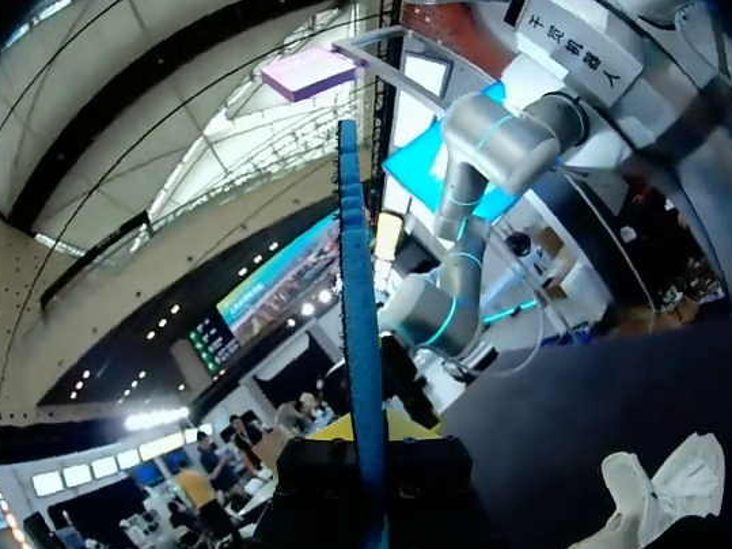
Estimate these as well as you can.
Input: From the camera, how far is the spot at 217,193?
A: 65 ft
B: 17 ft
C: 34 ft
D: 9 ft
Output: B
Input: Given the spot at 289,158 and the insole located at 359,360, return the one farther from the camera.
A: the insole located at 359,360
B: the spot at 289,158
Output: B
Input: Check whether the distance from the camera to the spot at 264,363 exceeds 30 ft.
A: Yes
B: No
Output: B
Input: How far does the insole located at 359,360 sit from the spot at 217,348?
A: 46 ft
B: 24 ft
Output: B
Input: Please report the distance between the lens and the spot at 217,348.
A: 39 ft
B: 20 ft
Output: B
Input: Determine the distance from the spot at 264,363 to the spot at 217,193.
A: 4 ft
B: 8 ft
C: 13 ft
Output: C
